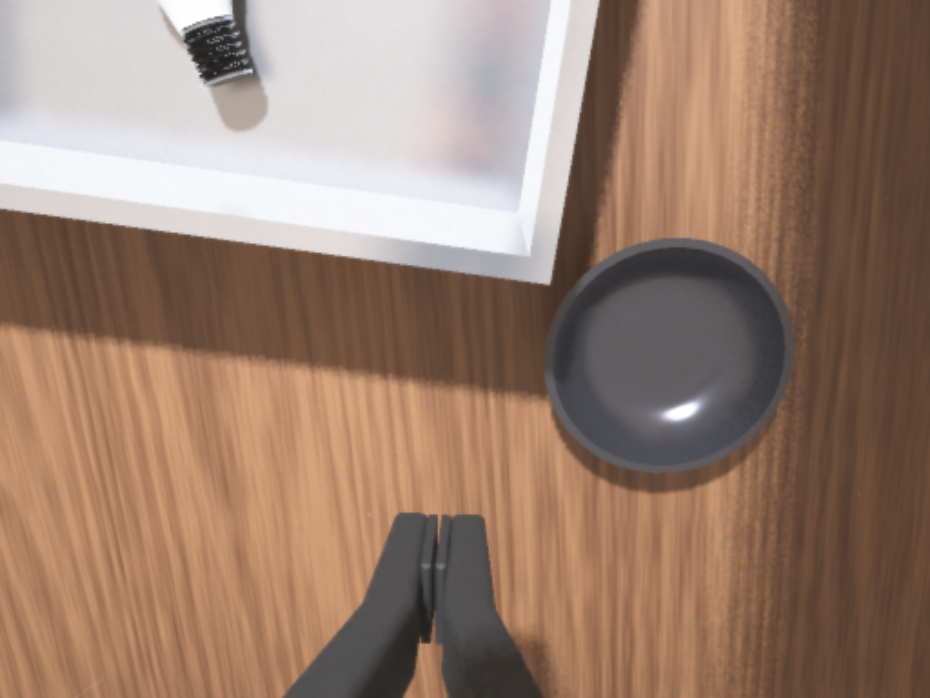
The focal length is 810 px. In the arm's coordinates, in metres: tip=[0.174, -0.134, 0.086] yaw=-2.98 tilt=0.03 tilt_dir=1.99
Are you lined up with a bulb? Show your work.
Bulb: pixel (209, 39)
Going straight down, the gripper lands at: (462, 330)
Error right in the picture ≈ -0.076 m
Error up in the picture ≈ 0.094 m
Picture right, in the arm's axes = (cos(yaw), sin(yaw)) = (cos(-2.98), sin(-2.98)) = (-0.987, -0.161)
Picture up, in the arm's axes = (-sin(yaw), cos(yaw)) = (0.161, -0.987)
Move = error right × picture right + error up × picture up = -0.076 × (-0.987, -0.161) + 0.094 × (0.161, -0.987) = (0.090, -0.081) m
Goal = tip + move = (0.174, -0.134) + (0.090, -0.081) = (0.264, -0.215) m
Distance to move = √(0.090² + (-0.081)²) = 0.121 m
Lined up (within 0.02 m)? 0.121 ≥ 0.02, so no
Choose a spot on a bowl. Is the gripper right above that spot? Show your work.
Bowl: pixel (669, 355)
Going straight down, the gripper lands at: (462, 330)
Error right in the picture ≈ 0.073 m
Error up in the picture ≈ -0.006 m
Picture right, in the arm's axes = (cos(yaw), sin(yaw)) = (cos(-2.98), sin(-2.98)) = (-0.987, -0.161)
Picture up, in the arm's axes = (-sin(yaw), cos(yaw)) = (0.161, -0.987)
Move = error right × picture right + error up × picture up = 0.073 × (-0.987, -0.161) + (-0.006) × (0.161, -0.987) = (-0.073, -0.006) m
Goal = tip + move = (0.174, -0.134) + (-0.073, -0.006) = (0.101, -0.140) m
Distance to move = √((-0.073)² + (-0.006)²) = 0.073 m
Lined up (within 0.02 m)? 0.073 ≥ 0.02, so no
